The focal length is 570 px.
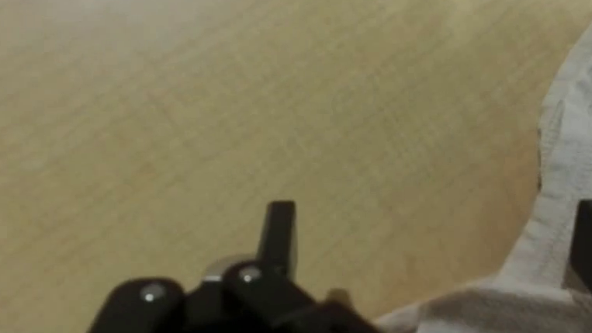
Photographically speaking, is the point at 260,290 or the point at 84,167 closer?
the point at 260,290

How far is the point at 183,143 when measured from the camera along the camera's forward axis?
0.221 metres

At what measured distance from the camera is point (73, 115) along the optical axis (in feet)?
0.722

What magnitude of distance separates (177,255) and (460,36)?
0.140 meters

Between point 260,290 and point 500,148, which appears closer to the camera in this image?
point 260,290

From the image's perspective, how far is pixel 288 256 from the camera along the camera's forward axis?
130mm

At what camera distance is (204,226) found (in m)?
0.220

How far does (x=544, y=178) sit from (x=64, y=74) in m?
0.186

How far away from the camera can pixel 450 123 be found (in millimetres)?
223

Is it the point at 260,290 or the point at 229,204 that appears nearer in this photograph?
the point at 260,290

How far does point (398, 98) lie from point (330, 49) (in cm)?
3.3

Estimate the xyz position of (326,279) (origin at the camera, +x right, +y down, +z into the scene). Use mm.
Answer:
(12, 44, 221)

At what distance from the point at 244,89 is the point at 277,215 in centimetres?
8.6

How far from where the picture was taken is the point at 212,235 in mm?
220

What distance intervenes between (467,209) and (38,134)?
167 mm

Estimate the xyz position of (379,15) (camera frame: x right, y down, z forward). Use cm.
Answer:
(3.3, -5.9, 22.3)

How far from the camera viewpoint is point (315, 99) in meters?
0.222

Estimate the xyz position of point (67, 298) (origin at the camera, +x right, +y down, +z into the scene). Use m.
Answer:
(-0.085, 0.049, 0.219)

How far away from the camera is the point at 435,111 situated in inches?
8.77

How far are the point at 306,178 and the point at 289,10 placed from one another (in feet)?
0.215

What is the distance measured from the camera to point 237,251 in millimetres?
220
